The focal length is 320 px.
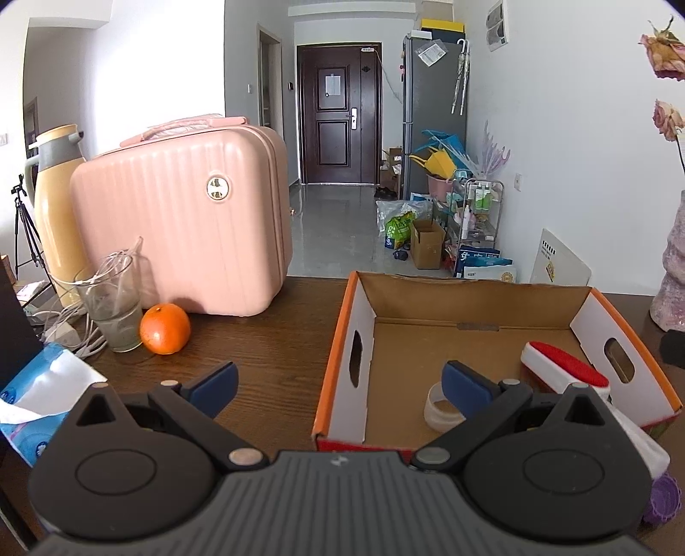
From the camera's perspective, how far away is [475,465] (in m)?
0.054

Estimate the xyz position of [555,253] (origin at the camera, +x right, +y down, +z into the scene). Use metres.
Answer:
(0.895, -0.133, 1.111)

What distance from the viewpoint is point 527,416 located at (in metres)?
0.079

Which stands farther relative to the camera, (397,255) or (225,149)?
(397,255)

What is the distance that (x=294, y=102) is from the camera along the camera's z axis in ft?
12.748

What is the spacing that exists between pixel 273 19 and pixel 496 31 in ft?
8.765

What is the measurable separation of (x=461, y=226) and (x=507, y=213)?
0.995 feet

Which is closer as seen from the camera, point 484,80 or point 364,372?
point 364,372

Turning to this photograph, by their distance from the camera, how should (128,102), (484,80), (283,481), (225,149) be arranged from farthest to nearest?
(128,102) > (484,80) > (225,149) > (283,481)

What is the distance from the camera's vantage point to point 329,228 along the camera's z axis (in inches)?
116.41

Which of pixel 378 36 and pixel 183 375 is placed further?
pixel 378 36

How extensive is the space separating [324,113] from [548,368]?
4551 millimetres

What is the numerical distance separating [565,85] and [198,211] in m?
1.423

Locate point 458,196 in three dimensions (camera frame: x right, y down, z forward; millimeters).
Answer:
(766, -579, 1927)

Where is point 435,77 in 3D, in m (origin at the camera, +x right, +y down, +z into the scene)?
(0.811, -1.784, 2.244)

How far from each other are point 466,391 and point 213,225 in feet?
1.006

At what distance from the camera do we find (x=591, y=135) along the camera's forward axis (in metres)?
0.789

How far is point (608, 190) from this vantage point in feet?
2.449

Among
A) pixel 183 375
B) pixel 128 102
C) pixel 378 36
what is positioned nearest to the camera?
pixel 183 375

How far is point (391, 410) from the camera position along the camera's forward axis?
279 mm

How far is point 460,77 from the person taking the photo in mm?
2195

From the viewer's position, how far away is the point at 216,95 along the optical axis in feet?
6.809

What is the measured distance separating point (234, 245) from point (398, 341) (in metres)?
0.216
